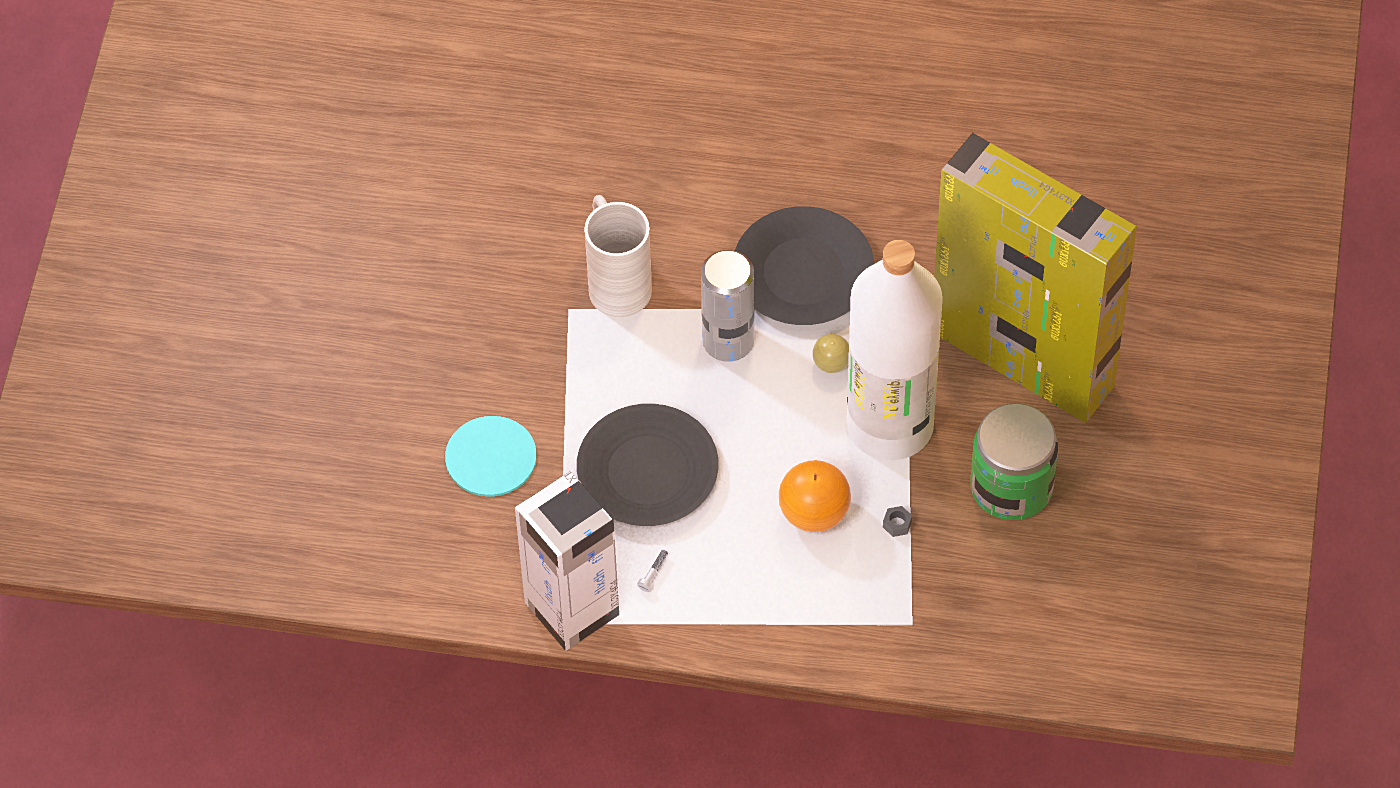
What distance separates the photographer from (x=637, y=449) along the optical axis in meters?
4.110

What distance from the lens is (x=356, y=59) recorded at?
437.3 centimetres

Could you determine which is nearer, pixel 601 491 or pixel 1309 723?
pixel 601 491

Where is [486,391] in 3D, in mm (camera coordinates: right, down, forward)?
(-217, -3, 4154)

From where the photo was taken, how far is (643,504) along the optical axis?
13.375 feet

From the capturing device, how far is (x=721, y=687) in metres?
3.998

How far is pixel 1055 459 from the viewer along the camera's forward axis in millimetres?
4011

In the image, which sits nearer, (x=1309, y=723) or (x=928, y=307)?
(x=928, y=307)

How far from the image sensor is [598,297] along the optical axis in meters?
4.180

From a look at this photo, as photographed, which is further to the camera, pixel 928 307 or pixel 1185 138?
pixel 1185 138

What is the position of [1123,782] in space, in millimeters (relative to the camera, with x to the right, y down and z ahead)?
(478, 438, 4621)

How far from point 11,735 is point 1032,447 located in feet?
4.401

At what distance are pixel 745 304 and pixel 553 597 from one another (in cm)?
37.5

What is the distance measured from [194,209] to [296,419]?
0.283 m

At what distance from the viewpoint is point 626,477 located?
13.430ft

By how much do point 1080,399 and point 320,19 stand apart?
0.939 m

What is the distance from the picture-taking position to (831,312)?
4181mm

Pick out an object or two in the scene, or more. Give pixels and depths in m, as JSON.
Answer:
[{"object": "bolt", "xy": [652, 572], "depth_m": 4.028}, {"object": "mug", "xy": [618, 258], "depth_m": 4.104}]
